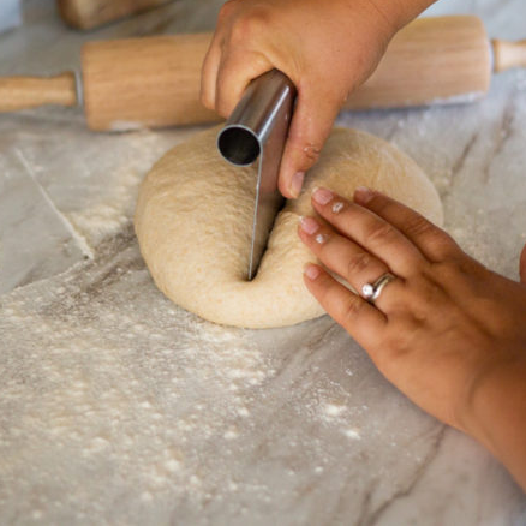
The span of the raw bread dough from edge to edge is 0.165 metres.
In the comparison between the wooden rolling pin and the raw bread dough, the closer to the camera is the raw bread dough.
